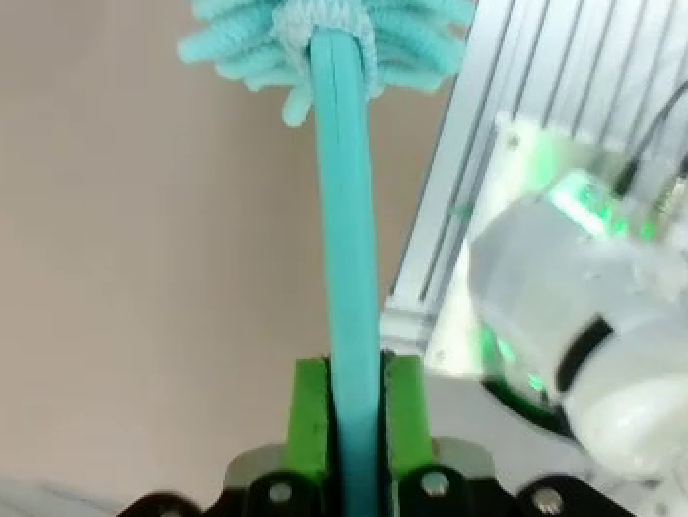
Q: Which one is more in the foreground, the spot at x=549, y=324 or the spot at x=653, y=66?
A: spot at x=549, y=324
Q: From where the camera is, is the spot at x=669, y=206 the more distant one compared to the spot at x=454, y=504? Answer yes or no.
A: Yes
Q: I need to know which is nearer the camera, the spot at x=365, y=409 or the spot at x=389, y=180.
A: spot at x=365, y=409
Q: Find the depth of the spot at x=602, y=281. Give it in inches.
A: 19.1
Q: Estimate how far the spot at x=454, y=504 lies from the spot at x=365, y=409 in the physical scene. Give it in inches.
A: 1.3
